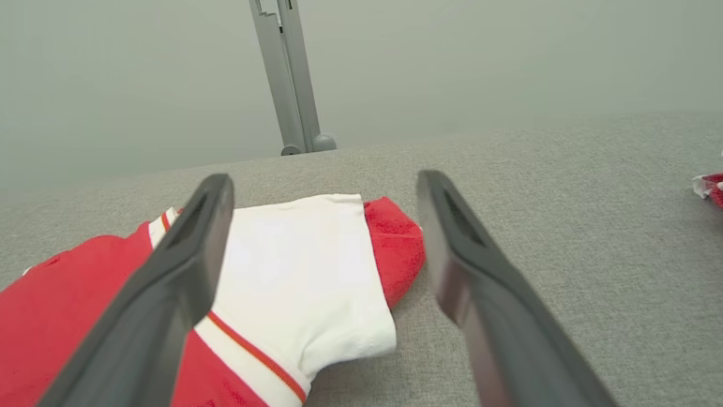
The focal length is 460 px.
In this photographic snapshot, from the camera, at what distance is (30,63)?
722 millimetres

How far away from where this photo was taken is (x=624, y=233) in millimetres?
321

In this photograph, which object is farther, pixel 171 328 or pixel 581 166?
pixel 581 166

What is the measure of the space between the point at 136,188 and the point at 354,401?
343 millimetres

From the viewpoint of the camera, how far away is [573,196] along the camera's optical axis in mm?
361

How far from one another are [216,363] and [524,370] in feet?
0.561

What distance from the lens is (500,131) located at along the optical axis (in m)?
0.475

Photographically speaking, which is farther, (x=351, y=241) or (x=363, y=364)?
(x=351, y=241)

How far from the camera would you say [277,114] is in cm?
78.9

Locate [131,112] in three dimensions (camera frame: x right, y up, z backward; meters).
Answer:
(-0.412, 0.162, -0.775)

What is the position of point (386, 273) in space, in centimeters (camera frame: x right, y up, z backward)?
(1.4, -3.9, -27.2)

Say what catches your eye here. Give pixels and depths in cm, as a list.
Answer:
- garment (233, 320): 22.9 cm

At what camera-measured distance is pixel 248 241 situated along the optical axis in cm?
27.4

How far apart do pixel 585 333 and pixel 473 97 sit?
1.932 ft

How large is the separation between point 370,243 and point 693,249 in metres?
0.194

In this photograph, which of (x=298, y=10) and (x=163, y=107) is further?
(x=163, y=107)

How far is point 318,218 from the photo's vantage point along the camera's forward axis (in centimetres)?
29.3

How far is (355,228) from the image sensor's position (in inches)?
11.46
